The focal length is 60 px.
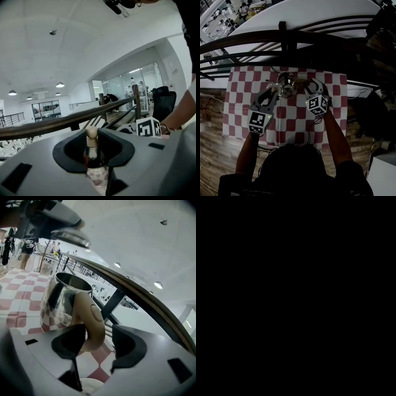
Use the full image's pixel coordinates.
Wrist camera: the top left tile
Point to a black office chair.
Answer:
(163,103)

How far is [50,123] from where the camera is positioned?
25.0 centimetres

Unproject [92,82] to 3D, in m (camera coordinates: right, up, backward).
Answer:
(-0.331, 0.931, -3.463)

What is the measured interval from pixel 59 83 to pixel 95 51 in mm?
2581

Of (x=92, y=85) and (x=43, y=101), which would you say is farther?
(x=43, y=101)

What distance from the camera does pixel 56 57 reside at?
213.1cm

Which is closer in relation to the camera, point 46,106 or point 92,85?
point 92,85

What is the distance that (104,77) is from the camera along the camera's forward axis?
383.5 centimetres

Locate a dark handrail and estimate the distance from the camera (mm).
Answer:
(59, 122), 283 mm

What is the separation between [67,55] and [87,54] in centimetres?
101.4

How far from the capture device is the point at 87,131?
0.10 metres

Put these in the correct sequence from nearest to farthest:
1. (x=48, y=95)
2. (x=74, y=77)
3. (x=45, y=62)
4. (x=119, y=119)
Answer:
(x=119, y=119) → (x=45, y=62) → (x=74, y=77) → (x=48, y=95)

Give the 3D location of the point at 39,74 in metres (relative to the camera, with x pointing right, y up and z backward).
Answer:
(-3.664, 1.544, -2.489)

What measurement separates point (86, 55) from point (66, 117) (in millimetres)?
3112

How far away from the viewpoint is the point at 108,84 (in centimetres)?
441.5

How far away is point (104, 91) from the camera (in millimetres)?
4335

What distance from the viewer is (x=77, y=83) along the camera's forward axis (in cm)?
363.5

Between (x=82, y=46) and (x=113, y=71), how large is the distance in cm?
208.5

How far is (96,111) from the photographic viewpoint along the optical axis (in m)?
0.47
